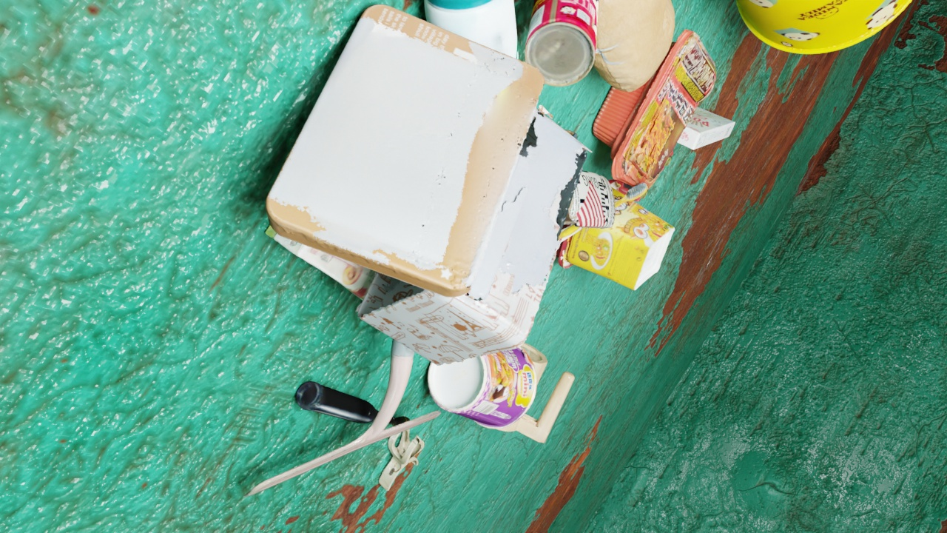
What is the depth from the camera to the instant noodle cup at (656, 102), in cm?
84.9
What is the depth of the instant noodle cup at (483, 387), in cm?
81.4
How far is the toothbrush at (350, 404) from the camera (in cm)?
70.3
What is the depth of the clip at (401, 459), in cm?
83.6
